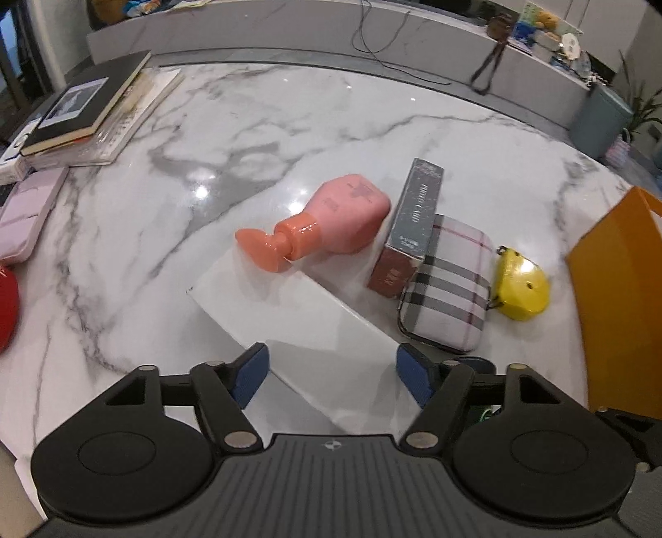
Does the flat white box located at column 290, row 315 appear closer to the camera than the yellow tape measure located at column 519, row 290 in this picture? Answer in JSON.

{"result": true}

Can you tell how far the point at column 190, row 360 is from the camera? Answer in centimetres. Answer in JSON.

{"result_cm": 18.8}

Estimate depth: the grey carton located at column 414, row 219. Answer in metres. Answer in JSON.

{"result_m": 0.183}

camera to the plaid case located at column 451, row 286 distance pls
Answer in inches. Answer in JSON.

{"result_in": 8.0}

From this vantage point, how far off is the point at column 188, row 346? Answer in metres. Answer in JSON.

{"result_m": 0.192}

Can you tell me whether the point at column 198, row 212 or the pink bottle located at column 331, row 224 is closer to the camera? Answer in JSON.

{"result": "pink bottle located at column 331, row 224"}

